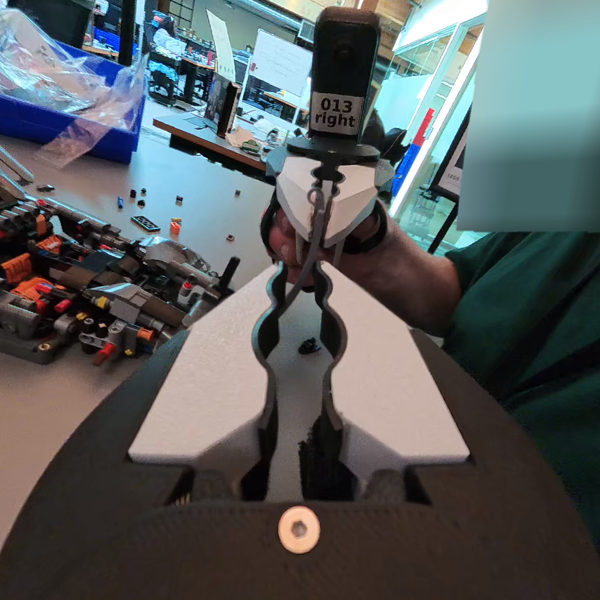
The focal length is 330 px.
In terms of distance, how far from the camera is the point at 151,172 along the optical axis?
1.710ft

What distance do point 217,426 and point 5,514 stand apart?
14.4cm

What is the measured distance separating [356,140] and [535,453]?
10.53 inches

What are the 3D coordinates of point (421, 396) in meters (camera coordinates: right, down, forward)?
(0.027, 0.021, 0.075)

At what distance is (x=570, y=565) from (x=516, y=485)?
0.012m

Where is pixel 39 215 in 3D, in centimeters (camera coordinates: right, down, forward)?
(-18.0, -5.9, 23.1)

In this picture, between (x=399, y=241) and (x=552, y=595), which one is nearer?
(x=552, y=595)

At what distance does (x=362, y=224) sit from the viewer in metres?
0.249

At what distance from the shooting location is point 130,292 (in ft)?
0.677

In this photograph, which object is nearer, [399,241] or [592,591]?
[592,591]

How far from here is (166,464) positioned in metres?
0.062

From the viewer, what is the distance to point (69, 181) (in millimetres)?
404

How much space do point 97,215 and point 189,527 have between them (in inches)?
15.49

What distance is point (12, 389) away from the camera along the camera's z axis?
0.600 feet

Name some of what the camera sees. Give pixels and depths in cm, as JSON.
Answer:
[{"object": "blue bin", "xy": [34, 117], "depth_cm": 43.1}]

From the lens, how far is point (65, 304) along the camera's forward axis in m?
0.201

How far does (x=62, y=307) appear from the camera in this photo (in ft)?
0.651
